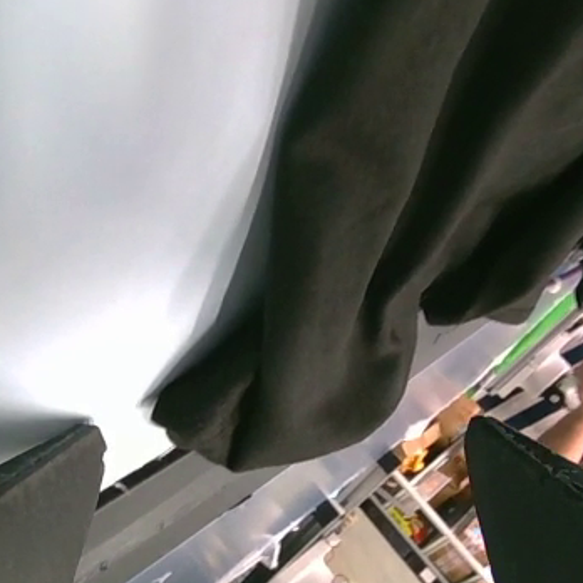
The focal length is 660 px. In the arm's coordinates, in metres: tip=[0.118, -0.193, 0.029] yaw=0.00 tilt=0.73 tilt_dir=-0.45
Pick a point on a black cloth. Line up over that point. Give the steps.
Black cloth: pixel (495, 86)
Spot straight below the gripper: (202, 343)
Gap right in the picture ≈ 0.067 m
Gap up in the picture ≈ 0.049 m
Picture right, in the arm's axes = (cos(yaw), sin(yaw)) = (cos(0.00), sin(0.00)) = (1.000, 0.000)
Picture up, in the arm's axes = (-sin(yaw), cos(yaw)) = (0.000, 1.000)
Move = gap right * picture right + gap up * picture up = 0.067 * (1.000, 0.000) + 0.049 * (0.000, 1.000) = (0.067, 0.049) m
Target = tip + move = (0.118, -0.193) + (0.067, 0.049) = (0.185, -0.144) m
Length of the move = sqrt(0.067^2 + 0.049^2) = 0.083 m
Already lined up (within 0.02 m)? 0.083 >= 0.02, so no
